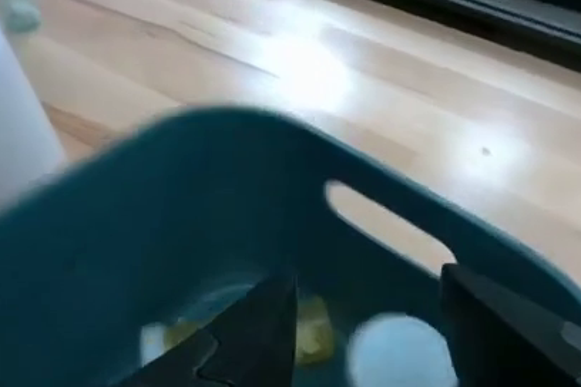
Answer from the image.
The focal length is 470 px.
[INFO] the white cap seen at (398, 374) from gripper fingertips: 24 mm
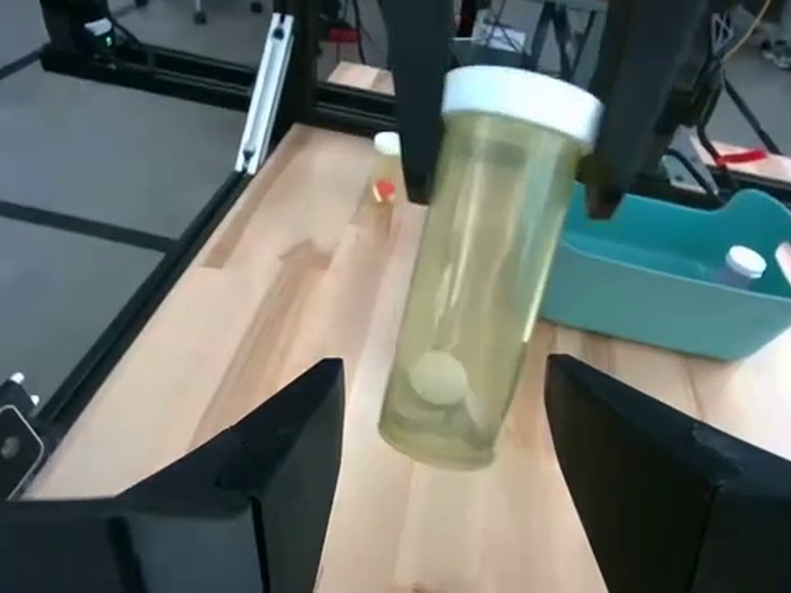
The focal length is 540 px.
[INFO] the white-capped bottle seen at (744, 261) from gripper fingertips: 366 mm
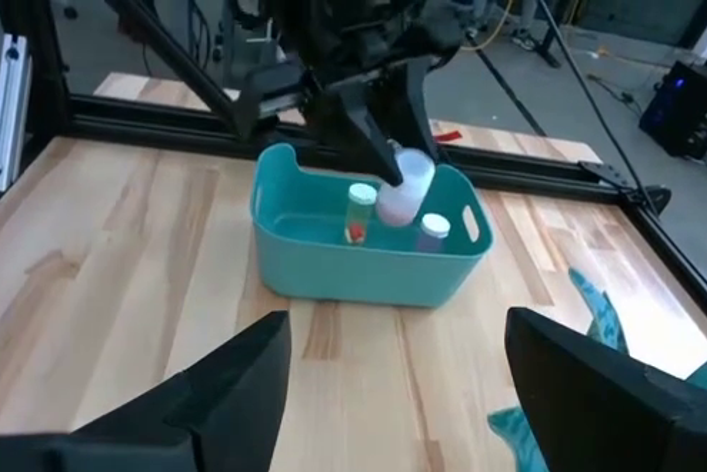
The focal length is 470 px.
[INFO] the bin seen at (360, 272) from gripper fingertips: 268 mm
